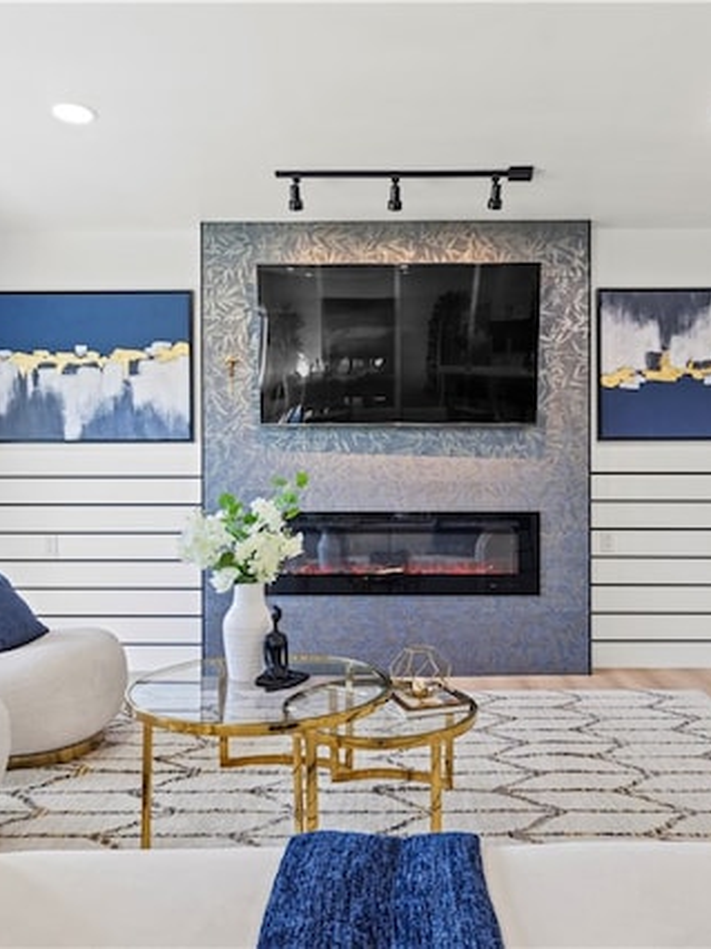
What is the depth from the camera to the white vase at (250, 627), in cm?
258.0
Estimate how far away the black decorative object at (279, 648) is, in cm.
254.9
